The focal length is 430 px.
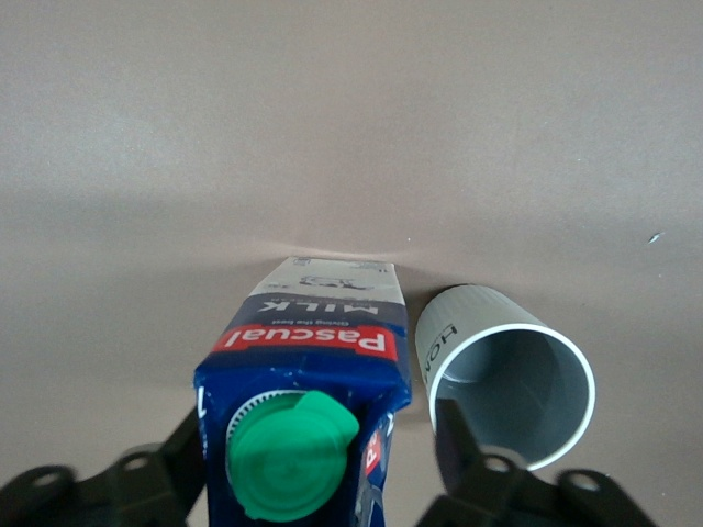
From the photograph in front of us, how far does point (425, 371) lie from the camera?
232 millimetres

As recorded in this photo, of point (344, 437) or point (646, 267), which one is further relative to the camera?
point (646, 267)

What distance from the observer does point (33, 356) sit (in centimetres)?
31.8

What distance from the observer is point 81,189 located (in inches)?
11.51

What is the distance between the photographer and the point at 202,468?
0.134m

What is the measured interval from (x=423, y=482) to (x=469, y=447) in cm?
24.0

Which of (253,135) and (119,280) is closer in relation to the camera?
(253,135)

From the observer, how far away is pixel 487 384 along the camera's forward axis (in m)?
0.297

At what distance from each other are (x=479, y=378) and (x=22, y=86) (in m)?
0.369

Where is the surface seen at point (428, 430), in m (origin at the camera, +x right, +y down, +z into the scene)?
(0.056, 0.122, 0.319)

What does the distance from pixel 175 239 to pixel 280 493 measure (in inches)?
9.01

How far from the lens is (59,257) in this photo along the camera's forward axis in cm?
30.2

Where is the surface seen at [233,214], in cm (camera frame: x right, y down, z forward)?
(-8.4, -3.7, 29.2)

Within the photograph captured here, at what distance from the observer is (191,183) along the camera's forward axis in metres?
0.289

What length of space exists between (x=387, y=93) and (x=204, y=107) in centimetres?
12.0

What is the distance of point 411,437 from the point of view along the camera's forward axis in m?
0.321

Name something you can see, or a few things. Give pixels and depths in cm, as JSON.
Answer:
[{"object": "cream-beige cup", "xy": [511, 378], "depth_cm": 28.4}, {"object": "milk", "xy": [309, 373], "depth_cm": 11.4}]

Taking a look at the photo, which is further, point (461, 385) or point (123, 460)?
point (461, 385)
